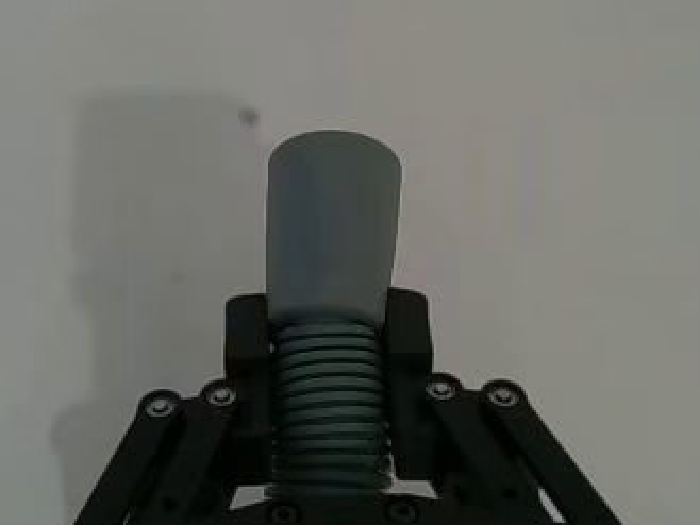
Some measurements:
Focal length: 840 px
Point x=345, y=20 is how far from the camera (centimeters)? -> 25.5
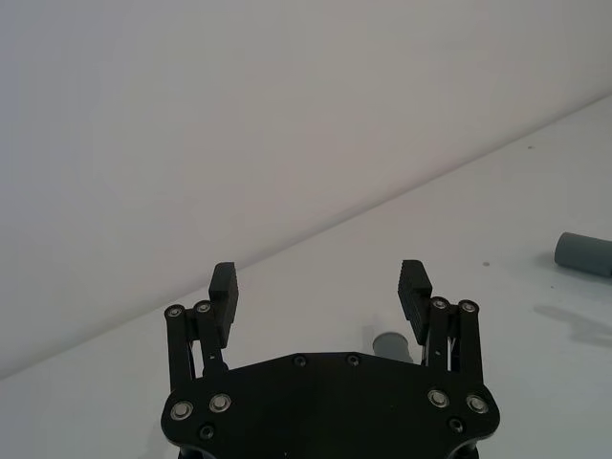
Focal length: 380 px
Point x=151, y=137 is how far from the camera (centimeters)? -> 31.2
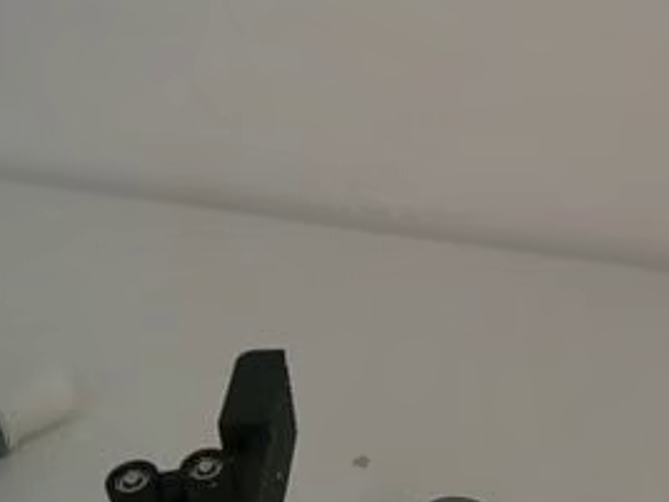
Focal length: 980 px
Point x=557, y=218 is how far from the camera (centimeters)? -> 46.2
